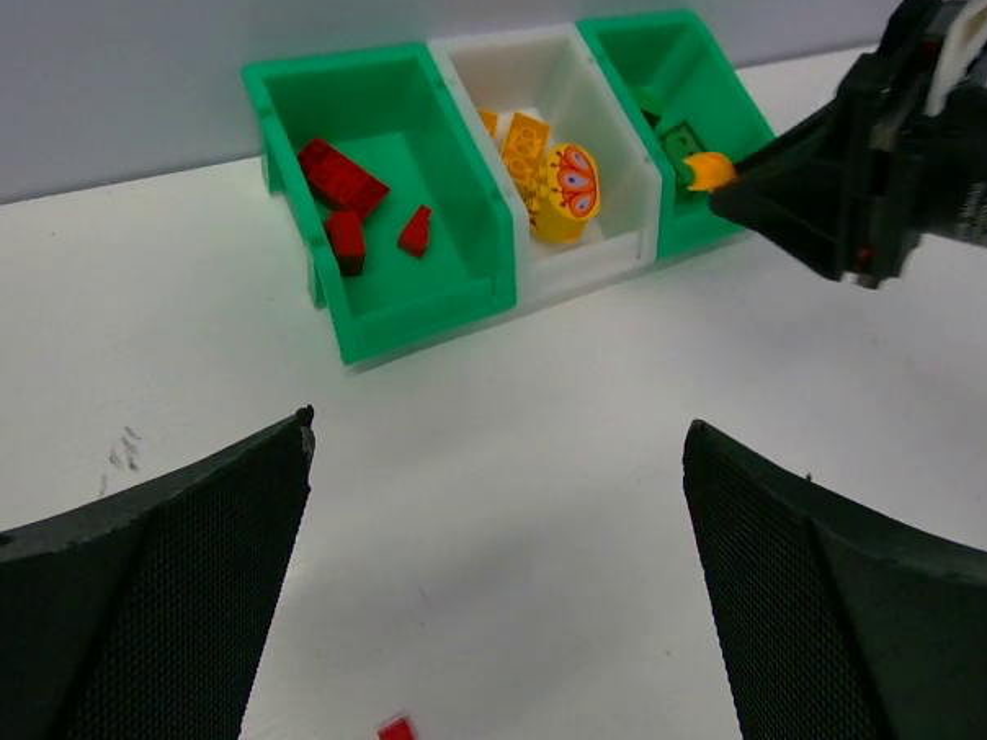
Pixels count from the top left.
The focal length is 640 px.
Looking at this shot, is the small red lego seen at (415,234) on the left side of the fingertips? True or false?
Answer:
true
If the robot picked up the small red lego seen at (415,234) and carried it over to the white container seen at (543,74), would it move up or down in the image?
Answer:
up
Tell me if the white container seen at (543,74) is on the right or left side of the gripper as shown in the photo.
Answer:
right
